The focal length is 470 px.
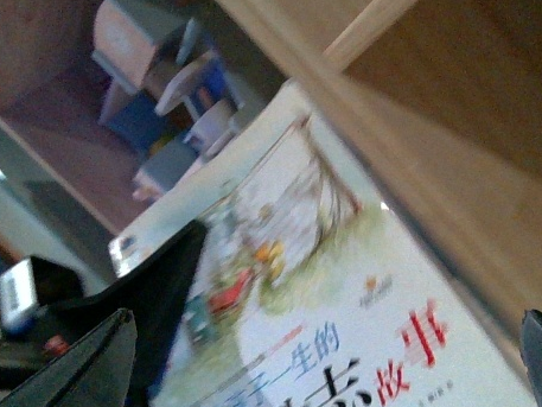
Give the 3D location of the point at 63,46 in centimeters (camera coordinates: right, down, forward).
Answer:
(-32.7, -24.7, 76.1)

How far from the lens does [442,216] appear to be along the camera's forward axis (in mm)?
324

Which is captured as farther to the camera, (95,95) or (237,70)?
(95,95)

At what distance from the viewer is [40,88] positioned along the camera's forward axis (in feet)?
2.708

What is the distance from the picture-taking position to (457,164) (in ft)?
1.088

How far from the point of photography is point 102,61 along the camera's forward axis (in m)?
0.591

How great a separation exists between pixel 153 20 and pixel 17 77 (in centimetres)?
34.8

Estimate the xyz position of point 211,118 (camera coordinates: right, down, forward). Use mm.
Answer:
(-70, -100, 564)

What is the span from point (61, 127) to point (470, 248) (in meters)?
0.727

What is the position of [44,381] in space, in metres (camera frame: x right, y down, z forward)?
(-0.037, 0.029, 0.077)

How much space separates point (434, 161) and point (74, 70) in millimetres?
733

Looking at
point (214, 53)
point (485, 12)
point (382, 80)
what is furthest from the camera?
point (214, 53)

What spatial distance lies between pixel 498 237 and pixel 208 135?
1.171ft

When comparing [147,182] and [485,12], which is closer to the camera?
[485,12]

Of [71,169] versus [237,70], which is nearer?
[237,70]

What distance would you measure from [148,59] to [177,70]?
3.2 cm

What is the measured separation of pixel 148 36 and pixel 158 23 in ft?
0.062

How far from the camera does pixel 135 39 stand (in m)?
0.522

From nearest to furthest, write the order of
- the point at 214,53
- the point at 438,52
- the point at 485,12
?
the point at 438,52, the point at 485,12, the point at 214,53

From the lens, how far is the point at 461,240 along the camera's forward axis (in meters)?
0.328

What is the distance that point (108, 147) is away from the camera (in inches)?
33.45

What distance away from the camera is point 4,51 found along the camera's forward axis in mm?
656

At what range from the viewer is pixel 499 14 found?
418mm
